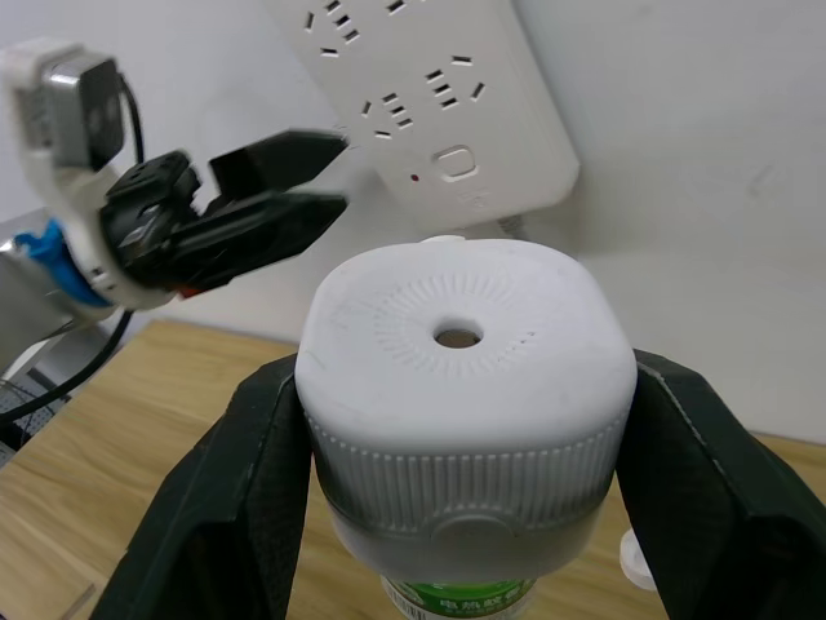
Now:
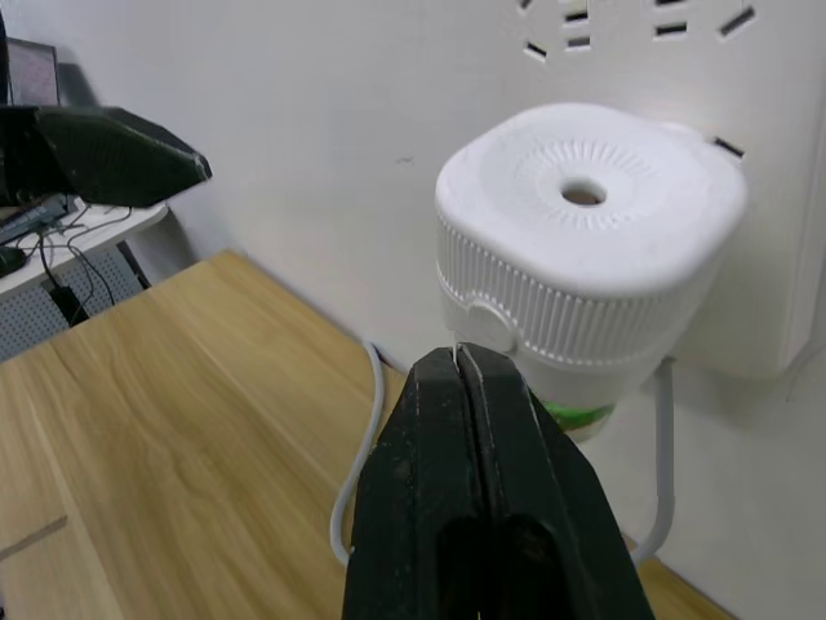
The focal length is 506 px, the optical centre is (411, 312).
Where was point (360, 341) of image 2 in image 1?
hidden
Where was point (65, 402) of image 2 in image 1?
[49, 501]
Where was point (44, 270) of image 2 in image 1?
out of view
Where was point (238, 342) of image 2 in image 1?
[193, 388]
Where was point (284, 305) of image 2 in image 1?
[222, 343]
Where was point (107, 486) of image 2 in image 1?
[121, 545]
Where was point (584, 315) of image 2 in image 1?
moved
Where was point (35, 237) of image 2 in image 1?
out of view
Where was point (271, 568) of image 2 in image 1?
hidden
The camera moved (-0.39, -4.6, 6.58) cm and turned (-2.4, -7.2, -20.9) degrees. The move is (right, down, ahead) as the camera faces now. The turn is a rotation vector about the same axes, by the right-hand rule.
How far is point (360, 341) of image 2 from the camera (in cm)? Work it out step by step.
Same point in image 1: hidden, so can't triangulate
Depth by eye: about 45.5 cm
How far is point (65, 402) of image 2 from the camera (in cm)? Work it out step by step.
Same point in image 1: (49, 501)
Lens distortion: small
With the camera's turn undone = (49, 501) rotated by (2.4, 7.2, 20.9) degrees = (105, 346)
Disparity in y = 346 - 402 = -56 px
Pixels from centre = 346 - 312 = 34 px
Depth = (focal length * move down - pixels from centre * move ahead) / disparity = (506 * (-4.6) - 34 * 6.58) / (-56) = (-2327.6 - 223.72) / (-56) = -2551.32 / (-56) = 45.6 cm
